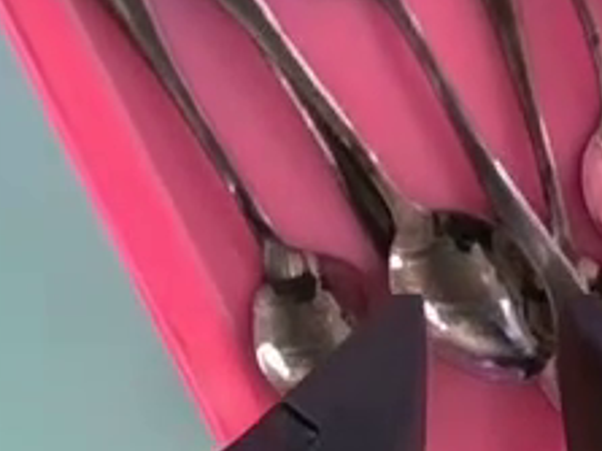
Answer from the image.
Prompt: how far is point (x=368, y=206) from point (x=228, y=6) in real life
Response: 6.7 cm.

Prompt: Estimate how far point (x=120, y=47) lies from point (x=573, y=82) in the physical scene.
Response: 12.9 cm.

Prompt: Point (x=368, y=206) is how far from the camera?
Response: 24.5 cm.

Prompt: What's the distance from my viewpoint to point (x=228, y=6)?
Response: 24.4 cm.

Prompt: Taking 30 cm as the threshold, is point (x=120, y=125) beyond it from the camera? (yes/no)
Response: No.

